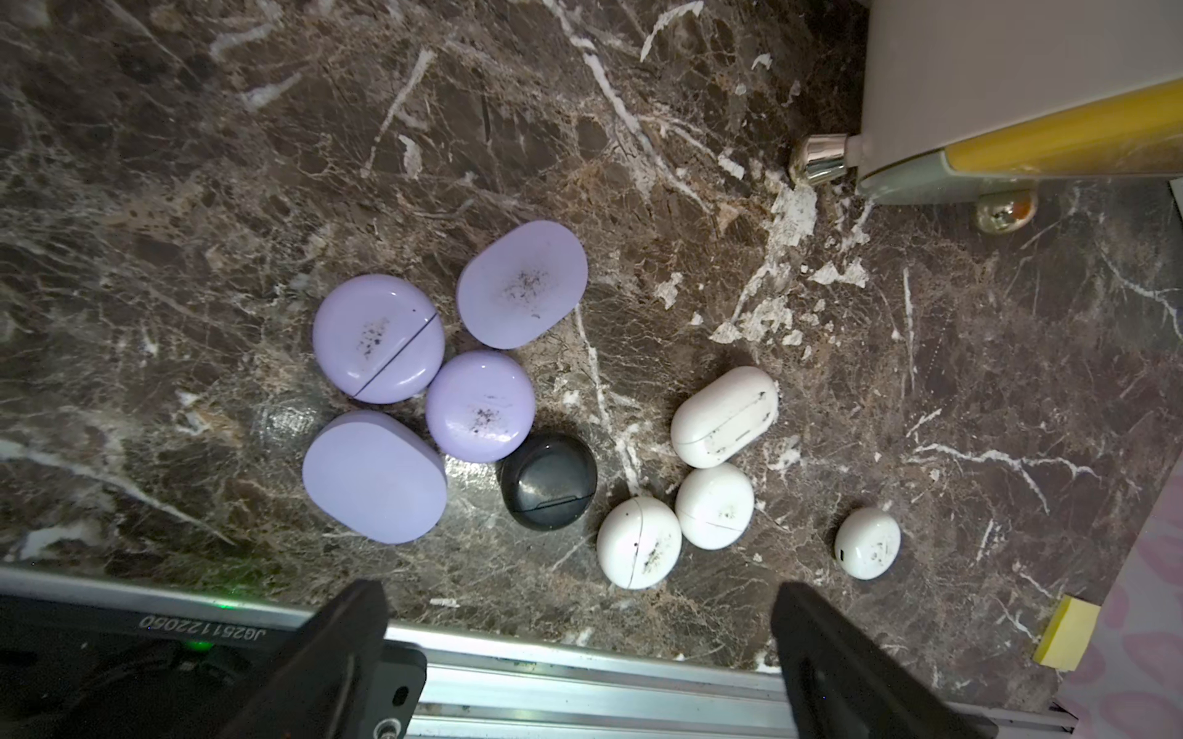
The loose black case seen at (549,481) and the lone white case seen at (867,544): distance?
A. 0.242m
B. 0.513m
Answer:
A
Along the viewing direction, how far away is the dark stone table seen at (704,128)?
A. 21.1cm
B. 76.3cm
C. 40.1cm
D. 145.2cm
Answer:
A
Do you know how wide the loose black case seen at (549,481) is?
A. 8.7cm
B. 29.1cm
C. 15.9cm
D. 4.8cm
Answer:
D
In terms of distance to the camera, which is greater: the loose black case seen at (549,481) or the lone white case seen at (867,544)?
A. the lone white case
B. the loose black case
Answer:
A
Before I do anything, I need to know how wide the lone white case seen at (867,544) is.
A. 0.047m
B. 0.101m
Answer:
A
